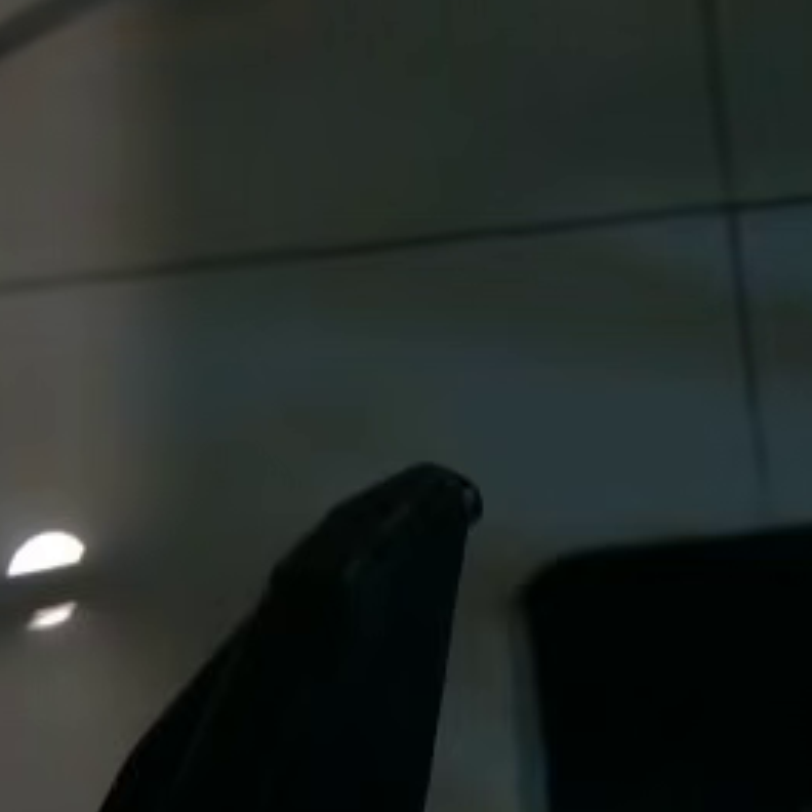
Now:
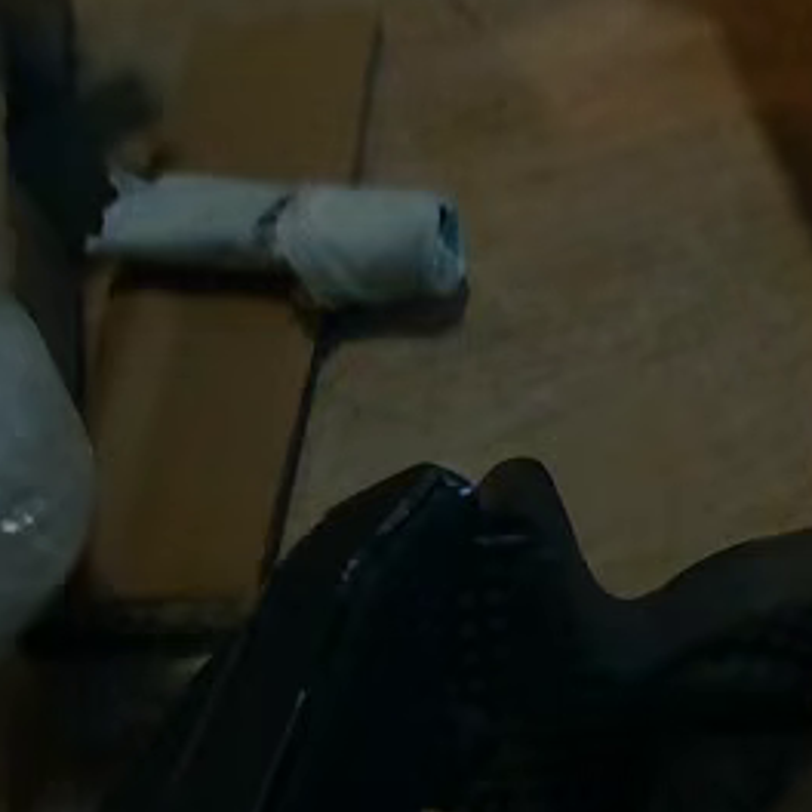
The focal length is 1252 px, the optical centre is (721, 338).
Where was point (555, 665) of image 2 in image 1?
moved
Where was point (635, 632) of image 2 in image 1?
moved
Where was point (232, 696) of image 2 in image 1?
on the gripper
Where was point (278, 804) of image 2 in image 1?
on the gripper
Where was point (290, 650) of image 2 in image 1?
on the gripper
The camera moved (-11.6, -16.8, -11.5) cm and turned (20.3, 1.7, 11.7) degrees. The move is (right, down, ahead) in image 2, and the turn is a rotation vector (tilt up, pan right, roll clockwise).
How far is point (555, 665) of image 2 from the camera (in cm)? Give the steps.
Same point in image 1: it moved, so can't triangulate
Depth by eye ~ 10.1 cm
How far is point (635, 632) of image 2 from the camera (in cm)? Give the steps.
Same point in image 1: it moved, so can't triangulate
Depth by eye ~ 10.4 cm
